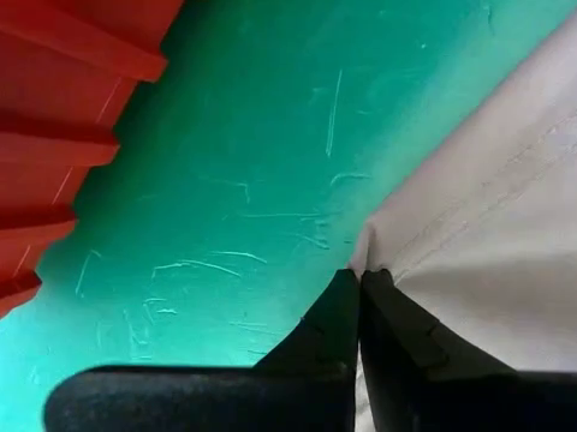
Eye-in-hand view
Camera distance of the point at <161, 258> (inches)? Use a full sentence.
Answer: In camera coordinates, the point at <161, 258> has a depth of 5.8 in.
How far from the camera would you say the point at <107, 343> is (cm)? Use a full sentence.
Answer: In this image, the depth of the point at <107, 343> is roughly 16.1 cm.
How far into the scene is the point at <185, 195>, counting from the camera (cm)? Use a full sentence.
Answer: From where the picture was taken, the point at <185, 195> is about 14.1 cm away.
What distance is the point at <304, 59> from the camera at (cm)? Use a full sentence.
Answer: The point at <304, 59> sits 12.1 cm from the camera.
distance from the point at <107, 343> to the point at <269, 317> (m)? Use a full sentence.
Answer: A string stretched from the point at <107, 343> to the point at <269, 317> would measure 0.074 m.
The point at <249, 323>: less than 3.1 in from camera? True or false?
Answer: false
